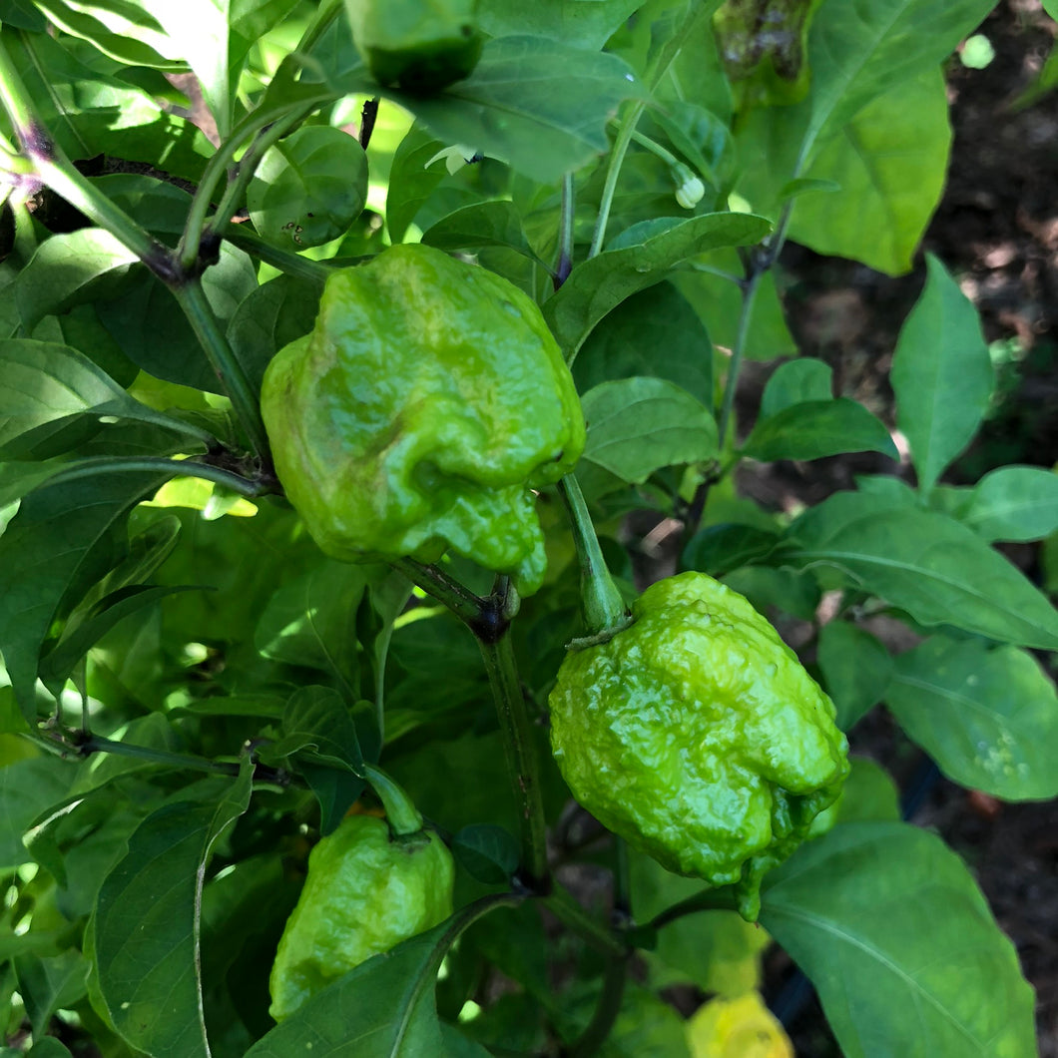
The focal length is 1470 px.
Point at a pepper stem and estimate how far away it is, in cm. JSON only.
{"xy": [593, 567], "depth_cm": 24.7}
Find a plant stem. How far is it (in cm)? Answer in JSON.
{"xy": [519, 756], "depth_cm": 26.6}
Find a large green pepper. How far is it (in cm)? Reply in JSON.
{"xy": [423, 413], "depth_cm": 20.1}
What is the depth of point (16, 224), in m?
0.26
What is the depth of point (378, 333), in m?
0.21
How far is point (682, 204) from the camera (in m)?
0.29
